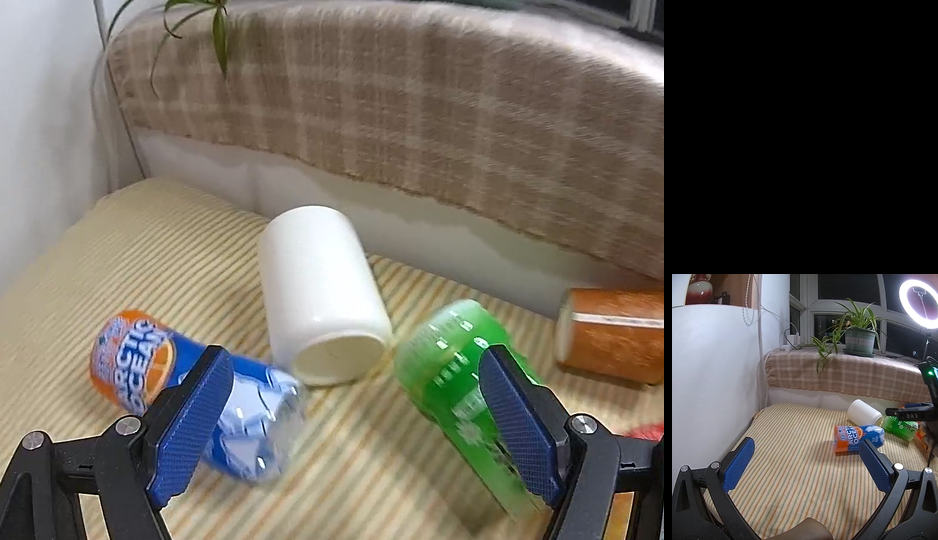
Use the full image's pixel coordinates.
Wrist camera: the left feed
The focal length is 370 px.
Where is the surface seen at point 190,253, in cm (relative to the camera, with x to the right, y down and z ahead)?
(-12.8, -1.4, 31.7)

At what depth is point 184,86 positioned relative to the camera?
0.999 ft

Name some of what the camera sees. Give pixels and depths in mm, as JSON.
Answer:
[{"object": "green cup", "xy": [459, 391], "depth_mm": 160}, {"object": "orange cup", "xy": [623, 334], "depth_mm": 167}, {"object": "white cup", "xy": [324, 296], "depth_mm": 190}]

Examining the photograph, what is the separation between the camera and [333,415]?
0.210 meters

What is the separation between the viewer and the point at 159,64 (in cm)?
30.1

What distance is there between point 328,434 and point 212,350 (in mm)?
120

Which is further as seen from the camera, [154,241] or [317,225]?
[154,241]

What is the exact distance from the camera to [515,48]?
15.1 cm

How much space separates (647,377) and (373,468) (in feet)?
0.598

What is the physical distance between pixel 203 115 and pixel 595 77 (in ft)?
1.056

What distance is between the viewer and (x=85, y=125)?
0.369 m

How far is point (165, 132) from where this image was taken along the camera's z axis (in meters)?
0.375

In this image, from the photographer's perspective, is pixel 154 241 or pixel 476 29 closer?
pixel 476 29

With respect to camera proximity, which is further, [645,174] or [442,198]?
[442,198]

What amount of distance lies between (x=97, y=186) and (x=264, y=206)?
0.867 ft

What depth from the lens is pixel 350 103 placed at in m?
0.232

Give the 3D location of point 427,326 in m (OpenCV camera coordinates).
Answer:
(0.047, 0.029, 0.179)

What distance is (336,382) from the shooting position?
217mm
